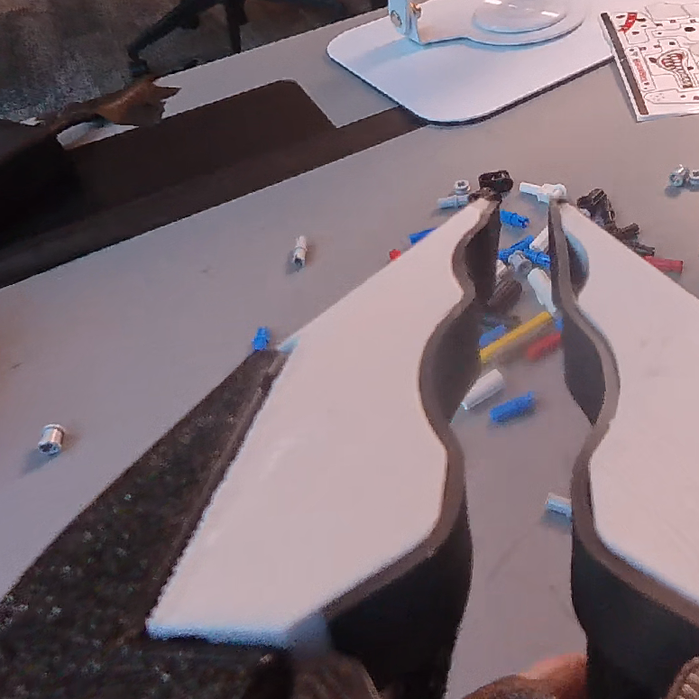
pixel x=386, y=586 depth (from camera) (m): 0.070
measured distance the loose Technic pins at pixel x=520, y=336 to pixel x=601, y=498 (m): 0.189
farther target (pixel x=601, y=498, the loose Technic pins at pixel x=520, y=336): loose Technic pins at pixel x=520, y=336
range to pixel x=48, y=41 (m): 2.761
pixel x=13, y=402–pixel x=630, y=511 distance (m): 0.286
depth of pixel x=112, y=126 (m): 0.475
